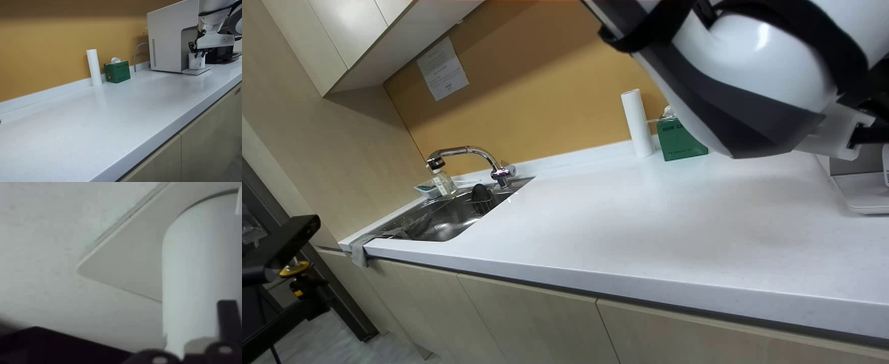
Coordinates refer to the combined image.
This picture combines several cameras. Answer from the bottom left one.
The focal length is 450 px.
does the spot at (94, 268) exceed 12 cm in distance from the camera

yes

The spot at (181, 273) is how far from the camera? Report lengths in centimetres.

around 20.9 cm

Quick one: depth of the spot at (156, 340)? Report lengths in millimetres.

around 423 mm

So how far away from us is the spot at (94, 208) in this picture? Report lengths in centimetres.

around 26.5 cm

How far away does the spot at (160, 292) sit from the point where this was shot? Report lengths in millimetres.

around 297 mm

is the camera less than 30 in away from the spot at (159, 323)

yes

